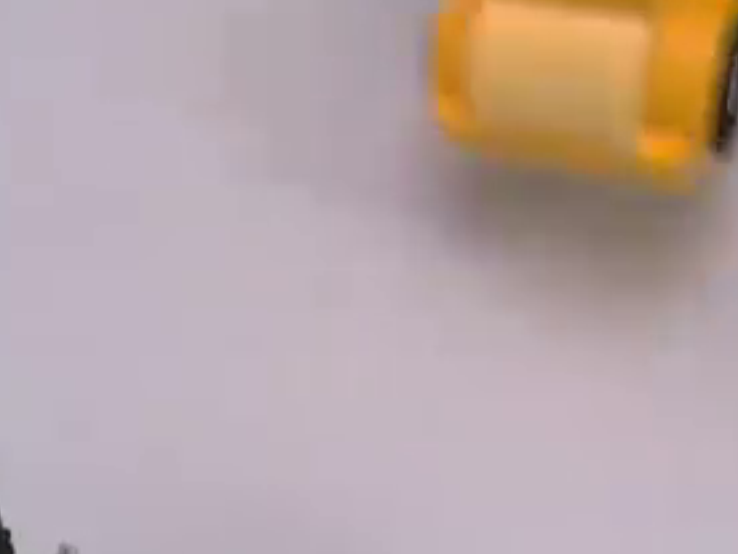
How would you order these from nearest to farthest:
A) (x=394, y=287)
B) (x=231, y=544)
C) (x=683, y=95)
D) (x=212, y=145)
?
(x=683, y=95) < (x=231, y=544) < (x=394, y=287) < (x=212, y=145)

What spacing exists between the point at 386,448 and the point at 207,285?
5.7 cm

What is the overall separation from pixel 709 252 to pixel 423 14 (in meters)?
0.101

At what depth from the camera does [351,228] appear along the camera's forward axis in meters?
0.242

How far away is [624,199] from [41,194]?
140 millimetres

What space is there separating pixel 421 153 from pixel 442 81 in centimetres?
5.9

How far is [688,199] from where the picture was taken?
23.1cm

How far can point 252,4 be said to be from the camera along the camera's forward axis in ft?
0.930

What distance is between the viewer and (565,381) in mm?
215

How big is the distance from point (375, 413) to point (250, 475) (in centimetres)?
2.7

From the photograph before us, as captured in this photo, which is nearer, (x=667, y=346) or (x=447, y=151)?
(x=667, y=346)

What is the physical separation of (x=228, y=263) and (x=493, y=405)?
0.228 ft

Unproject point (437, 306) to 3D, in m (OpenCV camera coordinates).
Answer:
(0.015, 0.006, 0.229)

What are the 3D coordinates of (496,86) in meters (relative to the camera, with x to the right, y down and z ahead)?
(0.023, -0.034, 0.184)

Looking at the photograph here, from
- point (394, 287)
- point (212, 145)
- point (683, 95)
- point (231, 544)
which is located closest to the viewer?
point (683, 95)

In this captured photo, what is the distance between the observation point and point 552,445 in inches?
8.25

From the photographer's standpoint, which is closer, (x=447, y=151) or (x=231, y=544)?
(x=231, y=544)

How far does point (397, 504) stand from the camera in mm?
210

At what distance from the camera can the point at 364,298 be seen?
0.764 ft

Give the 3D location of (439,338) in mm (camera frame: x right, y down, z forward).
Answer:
(15, 13, 225)

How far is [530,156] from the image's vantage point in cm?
19.4

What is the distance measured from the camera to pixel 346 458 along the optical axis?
0.216 metres

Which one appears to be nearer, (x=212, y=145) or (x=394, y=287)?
(x=394, y=287)
